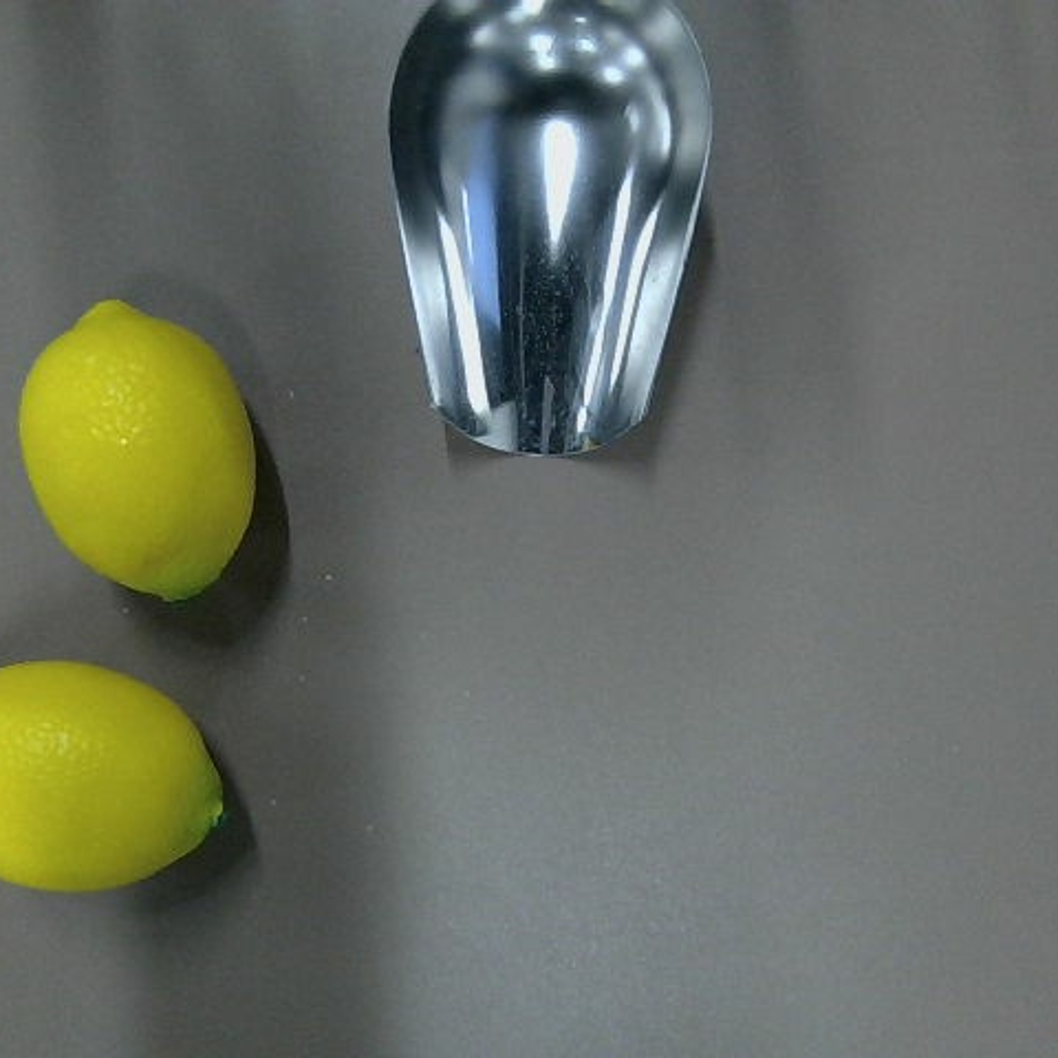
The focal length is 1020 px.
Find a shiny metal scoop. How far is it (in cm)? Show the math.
Location: (552, 120)
Edges: (402, 227), (693, 227)
Size in the image = 693 - 402 = 291 px
Real size ≈ 9.1 cm
Distance = focal length · real size / size in the image = 1020 · 9.1 / 291 = 31.9 cm
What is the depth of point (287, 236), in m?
0.351
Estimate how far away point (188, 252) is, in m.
0.352
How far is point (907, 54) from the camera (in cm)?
34.3
